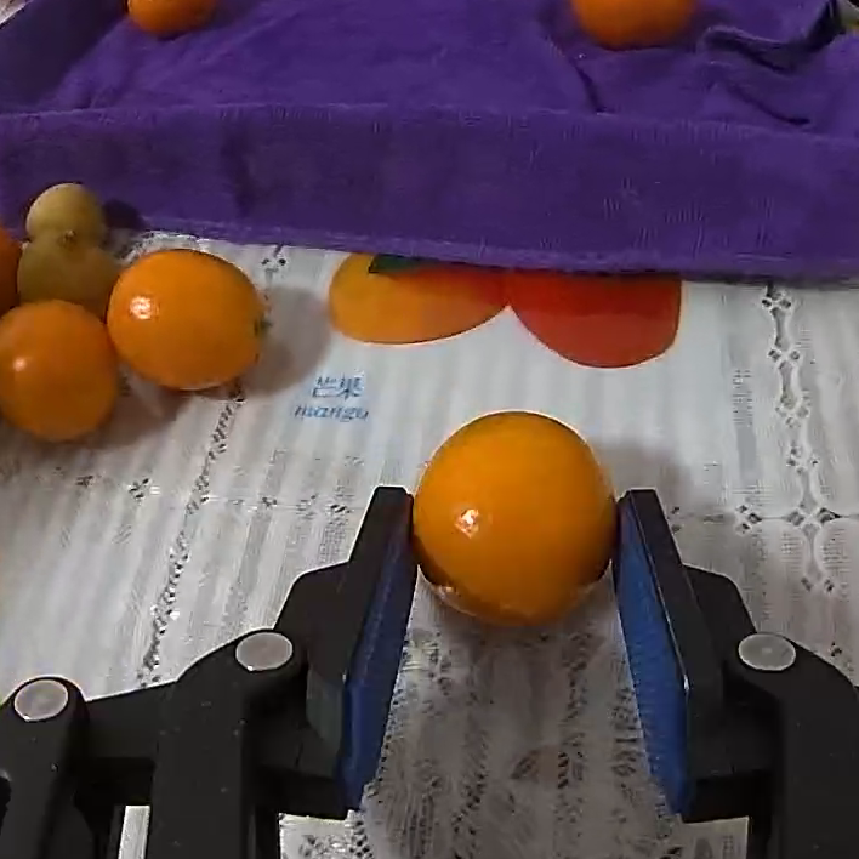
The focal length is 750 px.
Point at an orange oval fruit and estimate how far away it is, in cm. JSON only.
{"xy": [516, 500], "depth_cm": 10.4}
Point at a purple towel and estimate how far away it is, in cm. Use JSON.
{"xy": [394, 78], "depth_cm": 23.8}
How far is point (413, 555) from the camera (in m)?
0.107
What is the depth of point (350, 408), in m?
0.157
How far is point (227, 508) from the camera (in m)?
0.141
